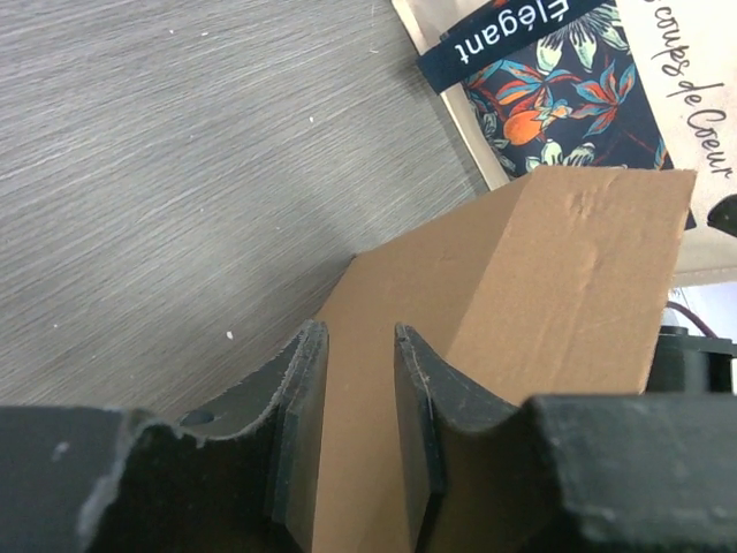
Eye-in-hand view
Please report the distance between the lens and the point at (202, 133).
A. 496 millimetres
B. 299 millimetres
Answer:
B. 299 millimetres
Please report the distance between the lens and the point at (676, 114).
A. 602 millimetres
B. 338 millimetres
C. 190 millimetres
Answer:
B. 338 millimetres
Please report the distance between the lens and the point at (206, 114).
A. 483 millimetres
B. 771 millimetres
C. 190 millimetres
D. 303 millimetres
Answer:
D. 303 millimetres
